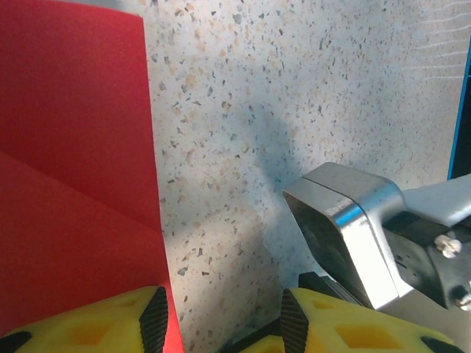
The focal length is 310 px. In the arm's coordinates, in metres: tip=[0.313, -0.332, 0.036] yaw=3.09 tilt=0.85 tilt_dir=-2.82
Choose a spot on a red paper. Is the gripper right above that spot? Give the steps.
Red paper: at (64, 236)
Spot straight below the gripper: (173, 275)
Gap right in the image ~ -0.037 m
Gap up in the image ~ 0.026 m
Image right, in the arm's axes = (cos(yaw), sin(yaw)) = (cos(3.09), sin(3.09)) = (-0.999, 0.052)
Image up, in the arm's axes = (-sin(yaw), cos(yaw)) = (-0.052, -0.999)
Move = gap right * image right + gap up * image up = -0.037 * (-0.999, 0.052) + 0.026 * (-0.052, -0.999) = (0.036, -0.028) m
New position = tip + move = (0.313, -0.332) + (0.036, -0.028) = (0.349, -0.360) m
Distance to move = sqrt(0.036**2 + (-0.028)**2) = 0.046 m
Lined up (within 0.02 m)? 0.046 >= 0.02, so no
